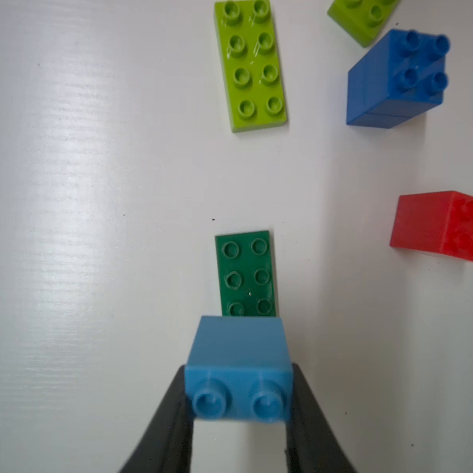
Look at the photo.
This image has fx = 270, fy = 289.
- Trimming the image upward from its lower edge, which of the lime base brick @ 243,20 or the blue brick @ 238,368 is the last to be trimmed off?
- The lime base brick
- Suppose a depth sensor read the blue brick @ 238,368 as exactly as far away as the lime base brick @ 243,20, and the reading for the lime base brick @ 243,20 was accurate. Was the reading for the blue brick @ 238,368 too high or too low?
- Too high
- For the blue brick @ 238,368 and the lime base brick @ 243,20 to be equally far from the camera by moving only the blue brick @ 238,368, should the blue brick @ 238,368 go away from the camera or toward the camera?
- Away from the camera
